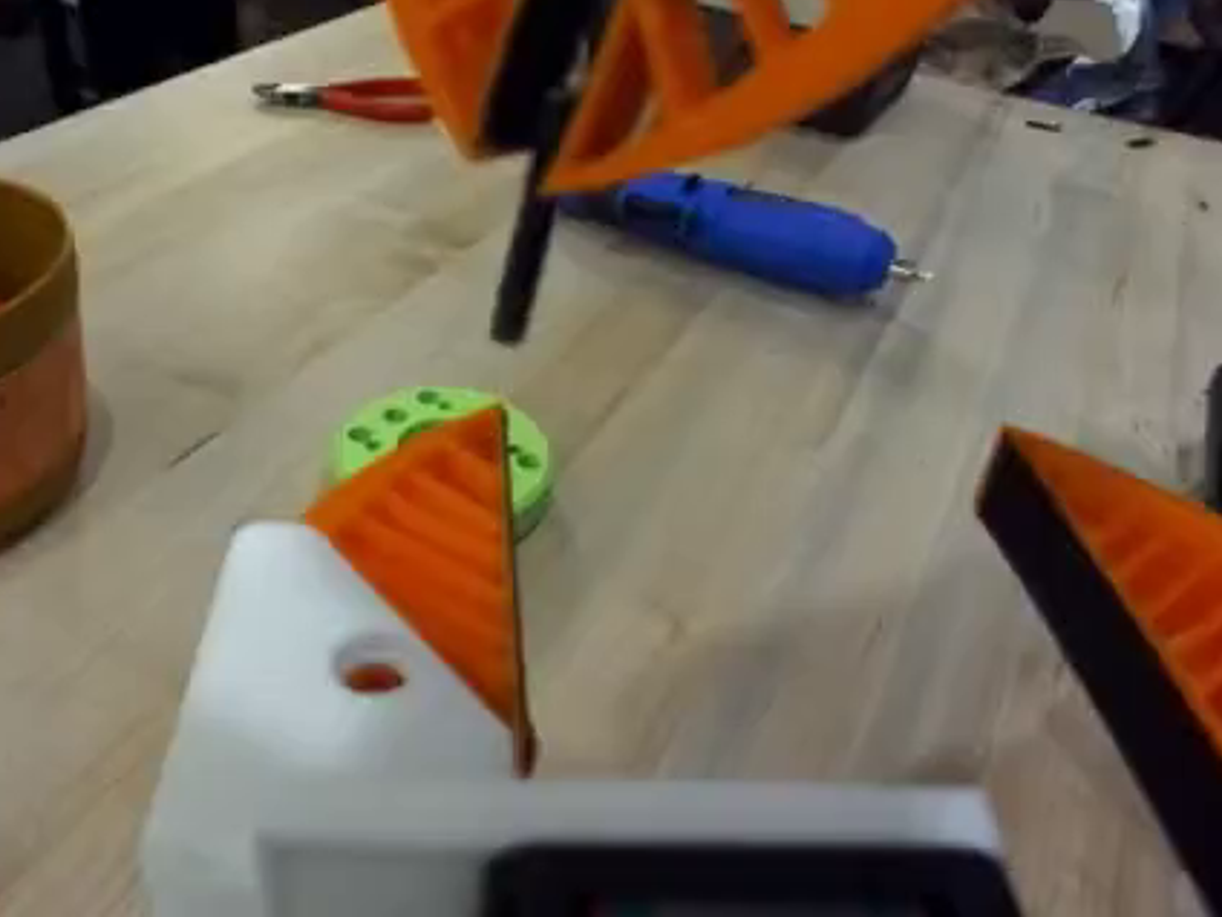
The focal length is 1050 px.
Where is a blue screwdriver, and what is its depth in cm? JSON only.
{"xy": [805, 243], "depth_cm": 56.2}
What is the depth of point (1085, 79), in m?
1.03
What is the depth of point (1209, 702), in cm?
14.7
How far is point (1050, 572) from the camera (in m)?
0.17
